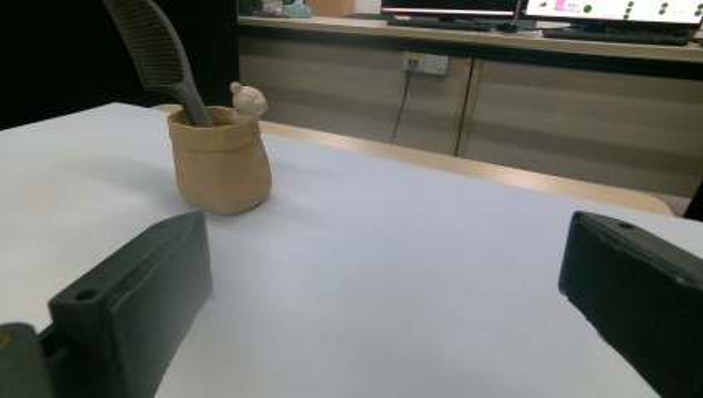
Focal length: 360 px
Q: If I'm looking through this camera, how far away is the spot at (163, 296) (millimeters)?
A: 65 millimeters
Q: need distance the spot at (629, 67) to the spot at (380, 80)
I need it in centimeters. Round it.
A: 83 centimeters
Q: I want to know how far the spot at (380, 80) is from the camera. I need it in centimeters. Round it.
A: 149 centimeters
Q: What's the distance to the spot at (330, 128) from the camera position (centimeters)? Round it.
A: 169 centimeters
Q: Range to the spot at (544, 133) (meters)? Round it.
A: 1.31 meters
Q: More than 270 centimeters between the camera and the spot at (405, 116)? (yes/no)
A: no
